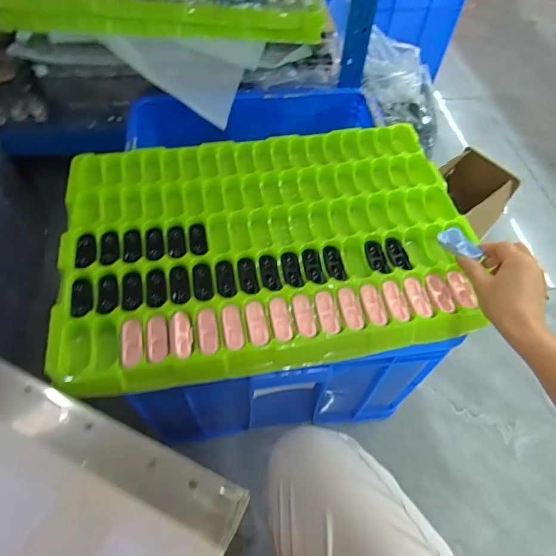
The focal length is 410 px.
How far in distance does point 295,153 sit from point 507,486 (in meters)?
0.73

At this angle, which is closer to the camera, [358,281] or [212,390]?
[358,281]

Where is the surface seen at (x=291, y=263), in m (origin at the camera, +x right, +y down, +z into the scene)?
(0.019, -0.020, 0.586)

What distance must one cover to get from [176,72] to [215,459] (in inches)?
28.77

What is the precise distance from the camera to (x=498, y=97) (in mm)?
1600

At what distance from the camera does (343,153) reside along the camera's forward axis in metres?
0.72

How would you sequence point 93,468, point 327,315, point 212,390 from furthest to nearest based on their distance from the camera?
point 212,390 → point 327,315 → point 93,468

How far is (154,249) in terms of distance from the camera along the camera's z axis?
1.948 ft

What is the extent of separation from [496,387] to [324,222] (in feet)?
1.88

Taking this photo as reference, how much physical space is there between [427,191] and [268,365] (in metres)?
0.38

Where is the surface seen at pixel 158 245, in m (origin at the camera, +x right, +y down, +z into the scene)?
(-0.176, -0.048, 0.599)

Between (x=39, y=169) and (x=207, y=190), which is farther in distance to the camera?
(x=39, y=169)

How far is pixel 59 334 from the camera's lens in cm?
48.8

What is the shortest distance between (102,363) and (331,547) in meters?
0.33

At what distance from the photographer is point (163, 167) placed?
0.69 m

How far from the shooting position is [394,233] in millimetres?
602

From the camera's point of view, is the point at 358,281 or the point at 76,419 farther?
the point at 358,281

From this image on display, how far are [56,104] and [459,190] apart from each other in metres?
0.94

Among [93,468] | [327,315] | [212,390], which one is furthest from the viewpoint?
[212,390]

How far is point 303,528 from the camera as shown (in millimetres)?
473

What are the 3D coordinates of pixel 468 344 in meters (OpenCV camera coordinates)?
(0.436, 0.152, 0.933)

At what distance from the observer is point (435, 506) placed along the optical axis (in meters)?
0.75

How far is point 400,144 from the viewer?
0.73 m
